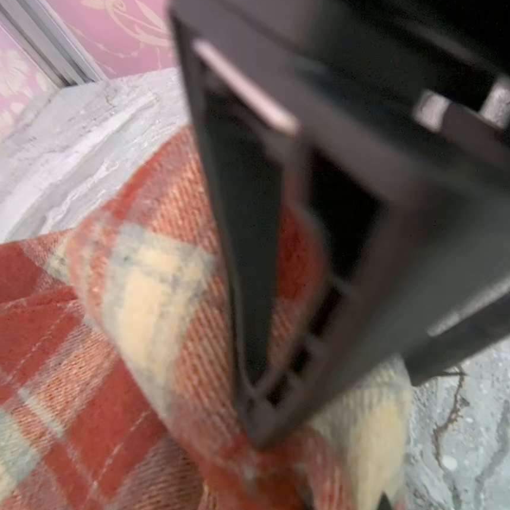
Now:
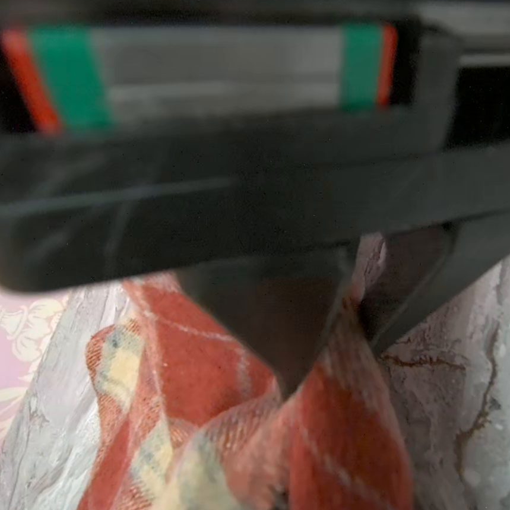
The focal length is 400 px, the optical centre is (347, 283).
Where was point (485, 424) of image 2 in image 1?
[458, 418]
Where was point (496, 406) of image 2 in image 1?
[466, 404]
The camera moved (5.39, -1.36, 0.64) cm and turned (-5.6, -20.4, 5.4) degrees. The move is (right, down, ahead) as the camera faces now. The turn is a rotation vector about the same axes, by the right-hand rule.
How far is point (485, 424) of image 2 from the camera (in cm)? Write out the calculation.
In image 1: (458, 418)
Lens distortion: small, but non-square pixels can throw off triangulation
Depth ≈ 12.5 cm
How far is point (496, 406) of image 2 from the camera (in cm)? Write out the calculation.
In image 1: (466, 404)
Lens distortion: small, but non-square pixels can throw off triangulation
Depth ≈ 12.5 cm
